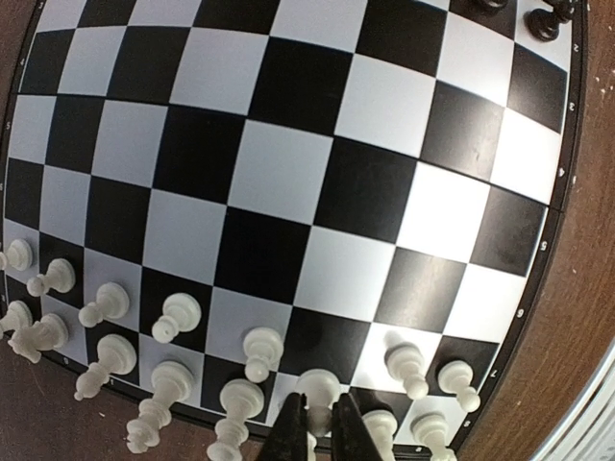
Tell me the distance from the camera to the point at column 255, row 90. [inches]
Roughly 4.1 inches from the viewpoint.
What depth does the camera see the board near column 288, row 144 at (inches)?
Around 4.3 inches.
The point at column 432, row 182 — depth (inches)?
4.4 inches.
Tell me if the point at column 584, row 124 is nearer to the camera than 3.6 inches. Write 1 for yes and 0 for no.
0
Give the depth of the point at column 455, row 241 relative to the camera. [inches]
It's 4.6 inches away.
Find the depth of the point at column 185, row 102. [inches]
Around 4.2 inches.
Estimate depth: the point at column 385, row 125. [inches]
Its depth is about 4.2 inches.
